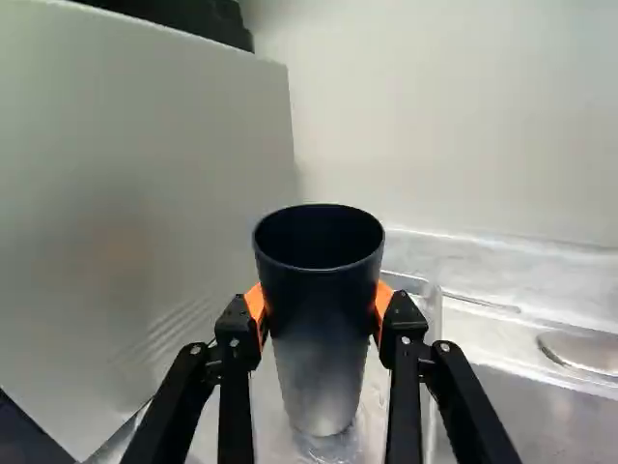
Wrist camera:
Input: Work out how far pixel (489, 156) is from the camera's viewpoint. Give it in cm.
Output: 31.0
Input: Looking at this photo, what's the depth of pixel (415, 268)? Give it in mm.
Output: 385
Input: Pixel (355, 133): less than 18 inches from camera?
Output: Yes.
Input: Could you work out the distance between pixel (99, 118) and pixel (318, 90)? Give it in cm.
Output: 30.9
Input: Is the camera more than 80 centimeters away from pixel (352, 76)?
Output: No.
